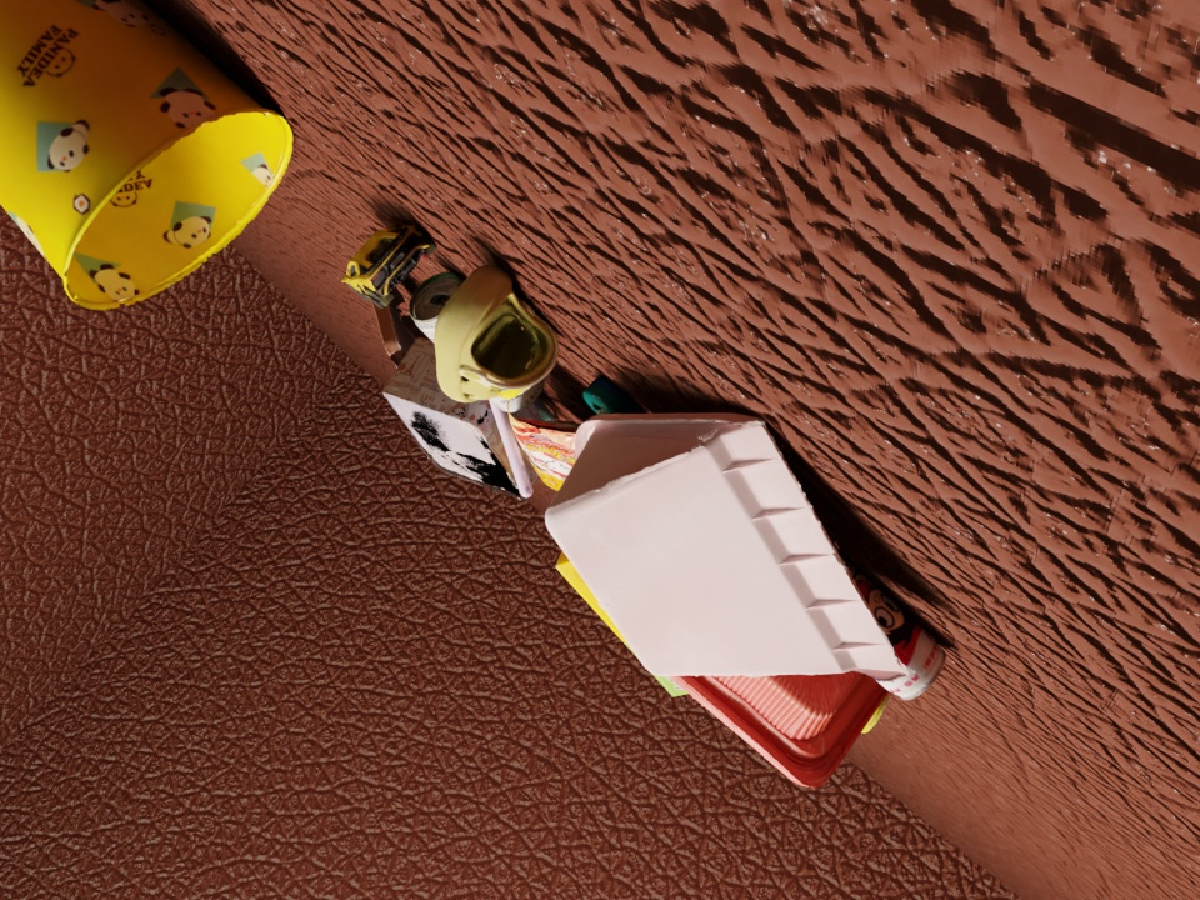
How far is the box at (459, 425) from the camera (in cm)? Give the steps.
Endpoints: (436, 275), (525, 499)
True size ≈ 26.6 cm
Size in pixels = √((525 − 436)² + (499 − 275)²) = 241 px
Focal length ≈ 1150 px
Depth = focal length × true size / size in pixels = 1150 × 26.6 / 241 = 126.9 cm
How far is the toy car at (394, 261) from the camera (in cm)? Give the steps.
Endpoints: (416, 224), (364, 298)
True size ≈ 7.9 cm
Size in pixels = √((416 − 364)² + (298 − 224)²) = 90 px
Depth = focal length × true size / size in pixels = 1150 × 7.9 / 90 = 100.9 cm
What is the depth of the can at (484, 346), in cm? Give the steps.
Endpoints: (487, 265), (487, 400)
True size ≈ 12.3 cm
Size in pixels = 400 − 265 = 135 px
Depth = focal length × true size / size in pixels = 1150 × 12.3 / 135 = 104.8 cm
